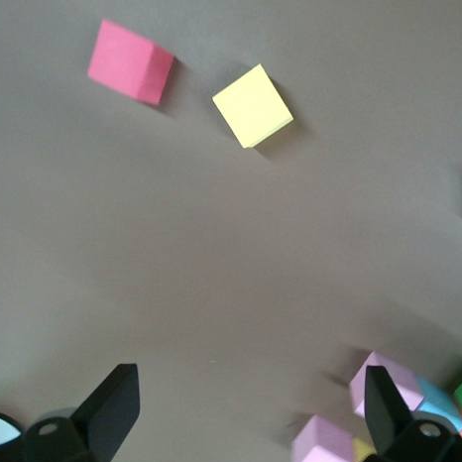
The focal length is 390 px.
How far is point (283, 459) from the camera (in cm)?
58.3
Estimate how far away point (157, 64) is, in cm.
42.0
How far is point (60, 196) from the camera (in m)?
0.507
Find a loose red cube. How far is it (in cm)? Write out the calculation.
Position in the image: (131, 61)
Edges: (117, 91), (142, 38)
Size in the image = √((142 − 117)² + (91 − 38)²) = 59 px
Real size ≈ 6.1 cm
Depth = focal length × real size ÷ size in the image = 390 × 6.1 ÷ 59 = 40.3 cm
